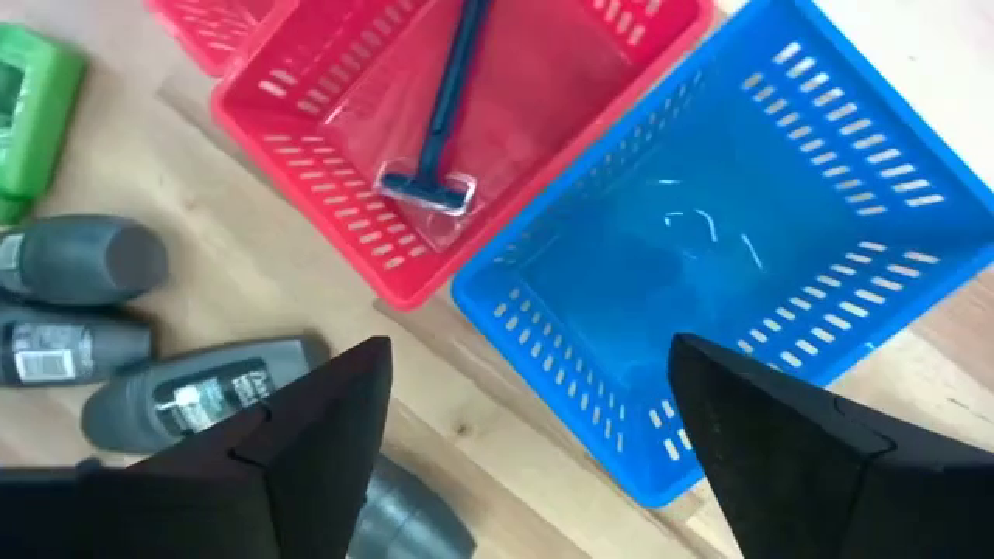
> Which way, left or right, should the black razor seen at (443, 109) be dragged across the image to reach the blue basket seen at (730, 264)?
right
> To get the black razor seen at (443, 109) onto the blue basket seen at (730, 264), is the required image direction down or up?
down
